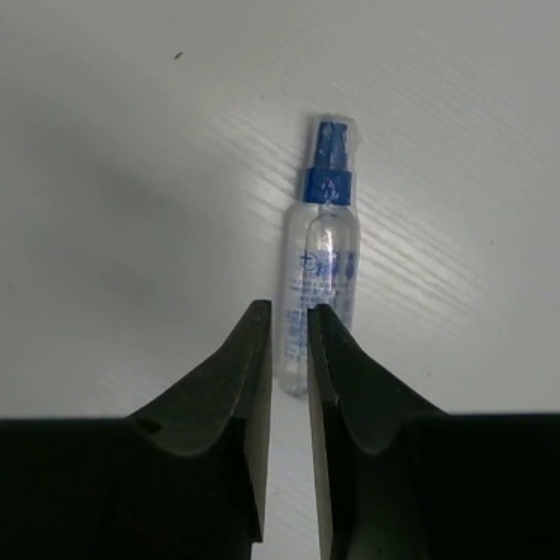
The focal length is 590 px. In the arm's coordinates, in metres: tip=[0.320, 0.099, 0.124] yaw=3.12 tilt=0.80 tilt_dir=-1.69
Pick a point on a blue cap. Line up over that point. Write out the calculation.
Blue cap: pixel (334, 131)
Spot straight below the gripper: (260, 255)
Offset right in the picture ≈ 0.033 m
Offset up in the picture ≈ 0.059 m
Picture right, in the arm's axes = (cos(yaw), sin(yaw)) = (cos(3.12), sin(3.12)) = (-1.000, 0.022)
Picture up, in the arm's axes = (-sin(yaw), cos(yaw)) = (-0.022, -1.000)
Move = offset right × picture right + offset up × picture up = 0.033 × (-1.000, 0.022) + 0.059 × (-0.022, -1.000) = (-0.034, -0.058) m
New position = tip + move = (0.320, 0.099) + (-0.034, -0.058) = (0.286, 0.041) m
Length of the move = √((-0.034)² + (-0.058)²) = 0.067 m
Already lined up (within 0.02 m)? 0.067 ≥ 0.02, so no
